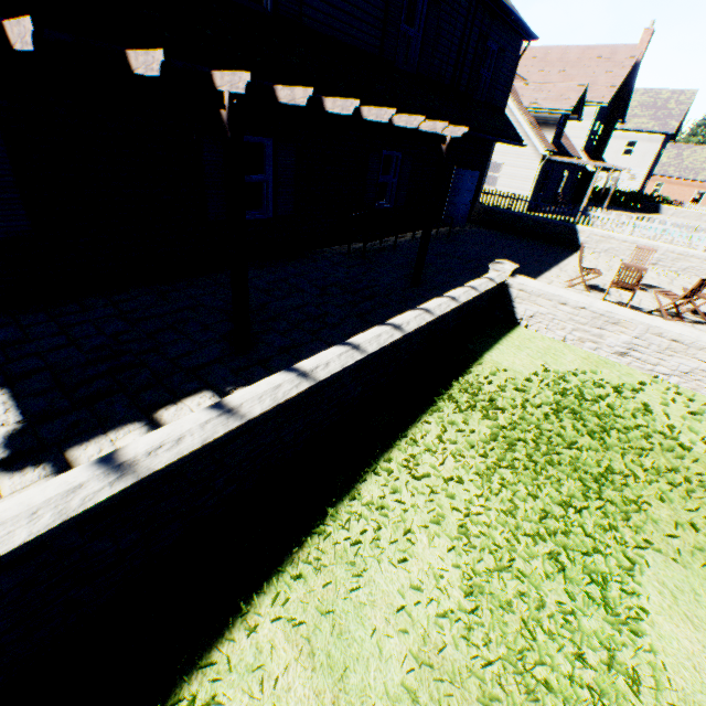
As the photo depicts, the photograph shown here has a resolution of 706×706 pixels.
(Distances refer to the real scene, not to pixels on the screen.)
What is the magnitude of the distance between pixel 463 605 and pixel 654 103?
56.6 m

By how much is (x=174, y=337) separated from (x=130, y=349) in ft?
1.94

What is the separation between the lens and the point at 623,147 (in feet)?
129

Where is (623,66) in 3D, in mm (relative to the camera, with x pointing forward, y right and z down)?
(26453, 20295, -21452)

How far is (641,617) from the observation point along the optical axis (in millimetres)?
2812

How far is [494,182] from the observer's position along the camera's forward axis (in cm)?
2322

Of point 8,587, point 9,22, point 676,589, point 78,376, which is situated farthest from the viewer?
point 78,376

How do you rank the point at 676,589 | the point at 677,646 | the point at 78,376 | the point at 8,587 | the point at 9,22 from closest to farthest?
the point at 8,587
the point at 9,22
the point at 677,646
the point at 676,589
the point at 78,376

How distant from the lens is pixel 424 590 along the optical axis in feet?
9.52

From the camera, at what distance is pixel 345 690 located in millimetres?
2381

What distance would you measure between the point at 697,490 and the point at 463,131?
6.54 meters

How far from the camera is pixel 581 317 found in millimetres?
6469

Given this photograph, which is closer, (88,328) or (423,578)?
(423,578)

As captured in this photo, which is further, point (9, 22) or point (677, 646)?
point (677, 646)

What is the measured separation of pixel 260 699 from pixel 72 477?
74.1 inches

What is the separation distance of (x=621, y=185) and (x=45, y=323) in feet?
175

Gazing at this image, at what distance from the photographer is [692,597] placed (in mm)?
3029

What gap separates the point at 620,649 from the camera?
2.59m

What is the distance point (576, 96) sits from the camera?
20.4m

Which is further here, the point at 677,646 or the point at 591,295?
the point at 591,295

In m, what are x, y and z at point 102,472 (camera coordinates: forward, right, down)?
(2.21, -1.57, 0.75)

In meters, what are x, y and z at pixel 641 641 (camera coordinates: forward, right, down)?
(2.72, 2.23, 2.23)

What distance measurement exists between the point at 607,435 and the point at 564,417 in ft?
1.75
